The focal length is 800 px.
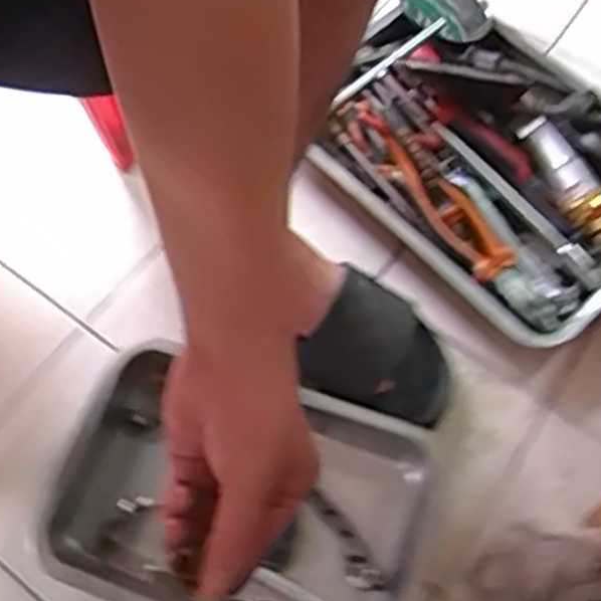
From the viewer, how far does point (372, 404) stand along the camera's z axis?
0.731 metres

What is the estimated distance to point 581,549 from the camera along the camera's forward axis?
27.29 inches

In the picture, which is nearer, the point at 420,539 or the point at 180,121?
the point at 180,121

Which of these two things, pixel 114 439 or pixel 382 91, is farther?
pixel 382 91

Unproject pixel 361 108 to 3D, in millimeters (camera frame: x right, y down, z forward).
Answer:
(67, -210, 862)

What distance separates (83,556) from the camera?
2.279 ft

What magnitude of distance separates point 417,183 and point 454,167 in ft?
0.203

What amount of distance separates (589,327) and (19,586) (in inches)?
21.94

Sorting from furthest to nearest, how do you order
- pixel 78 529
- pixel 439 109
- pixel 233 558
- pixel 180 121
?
pixel 439 109 > pixel 78 529 > pixel 233 558 > pixel 180 121

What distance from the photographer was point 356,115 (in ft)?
2.813

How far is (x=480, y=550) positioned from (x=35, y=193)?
1.863 feet

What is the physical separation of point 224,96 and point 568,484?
1.843 feet

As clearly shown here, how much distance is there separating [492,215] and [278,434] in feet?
1.619

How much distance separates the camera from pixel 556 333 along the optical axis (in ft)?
2.490

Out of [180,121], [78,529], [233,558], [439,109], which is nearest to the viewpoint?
[180,121]

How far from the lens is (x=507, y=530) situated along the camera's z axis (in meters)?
0.696

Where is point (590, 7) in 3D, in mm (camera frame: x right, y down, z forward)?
(389, -393, 1054)

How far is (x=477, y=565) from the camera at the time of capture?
698 mm

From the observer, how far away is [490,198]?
2.704 ft

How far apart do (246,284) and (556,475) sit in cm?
49.5

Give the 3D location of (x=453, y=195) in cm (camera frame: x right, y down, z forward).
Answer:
(15.7, -10.8, 82.1)

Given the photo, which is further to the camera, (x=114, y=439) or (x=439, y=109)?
(x=439, y=109)

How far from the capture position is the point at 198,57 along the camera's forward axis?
0.319 metres
